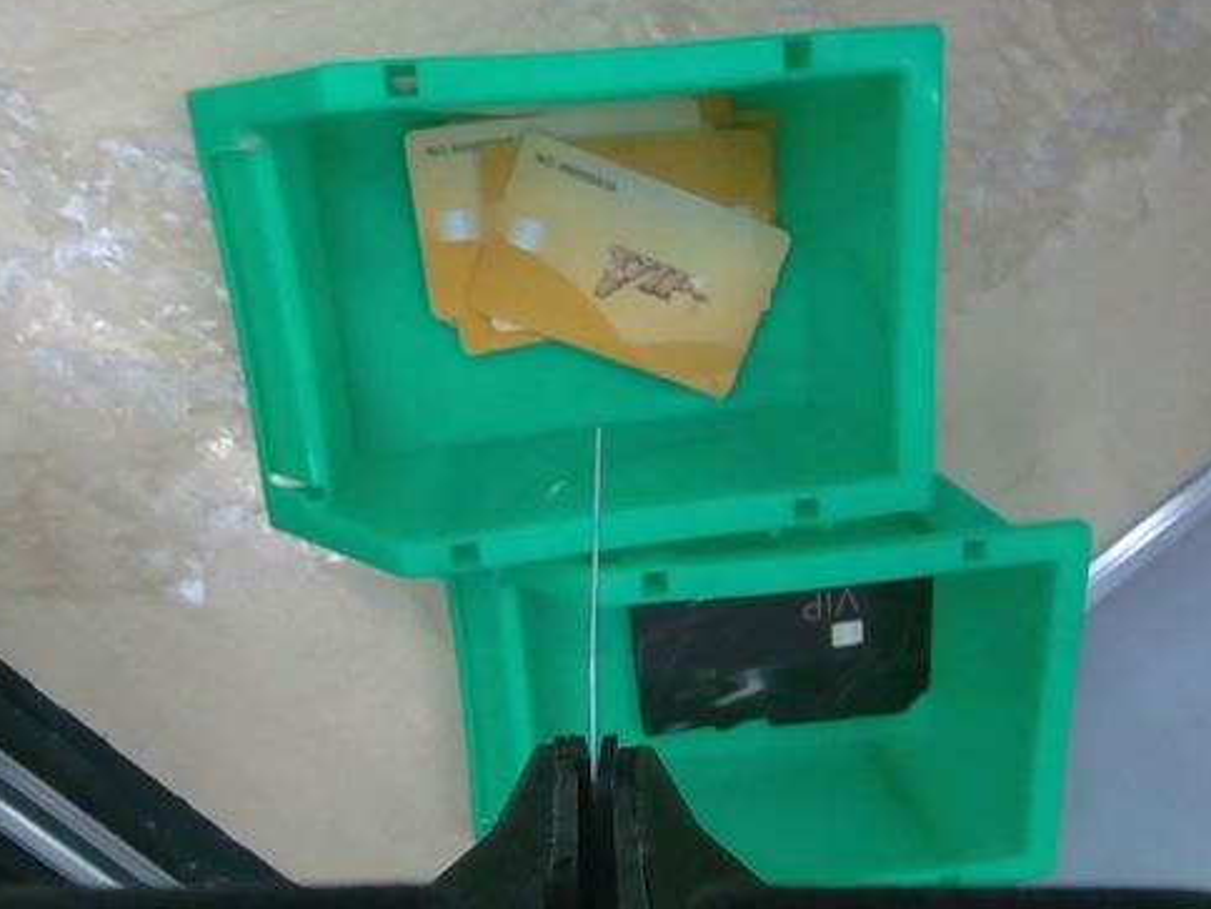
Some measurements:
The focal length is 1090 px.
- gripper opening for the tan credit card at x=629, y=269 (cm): 5.4
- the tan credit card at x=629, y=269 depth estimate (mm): 328
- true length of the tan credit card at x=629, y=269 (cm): 8.4
